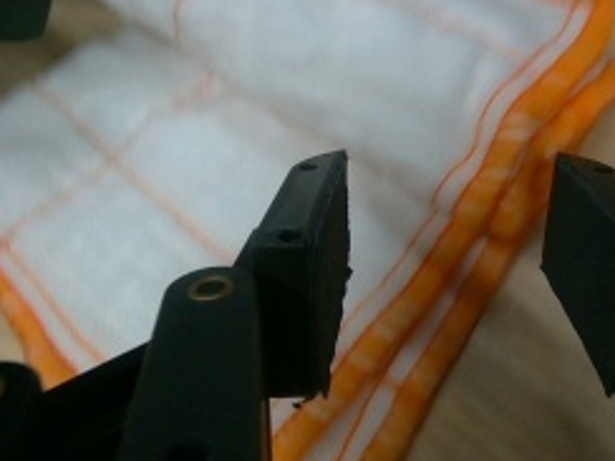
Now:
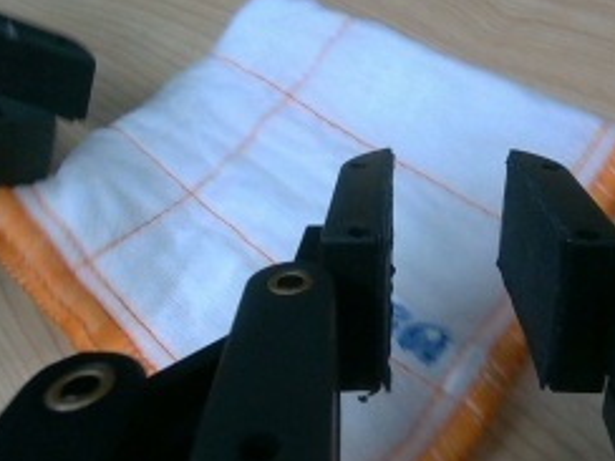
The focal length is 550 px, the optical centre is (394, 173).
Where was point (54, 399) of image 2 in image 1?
on the gripper
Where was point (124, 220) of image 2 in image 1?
[37, 200]
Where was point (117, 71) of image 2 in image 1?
hidden
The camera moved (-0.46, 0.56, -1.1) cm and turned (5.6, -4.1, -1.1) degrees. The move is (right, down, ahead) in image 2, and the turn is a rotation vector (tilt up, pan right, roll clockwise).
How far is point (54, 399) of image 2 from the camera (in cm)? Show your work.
In image 1: it moves with the camera, so can't triangulate
Depth ≈ 5.5 cm
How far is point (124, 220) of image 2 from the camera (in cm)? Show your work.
In image 1: (37, 200)
Lens distortion: small
Without the rotation = (37, 200) rotated by (-5.6, 4.1, 1.1) degrees = (87, 246)
Shift in x = 87 - 124 = -37 px
Pixels from centre = 87 - 394 = -307 px
Depth = (focal length * move right - pixels from centre * move ahead) / shift = (550 * (-0.46) - (-307) * (-1.1)) / (-37) = (-253 - 337.7) / (-37) = -590.7 / (-37) = 16.0 cm
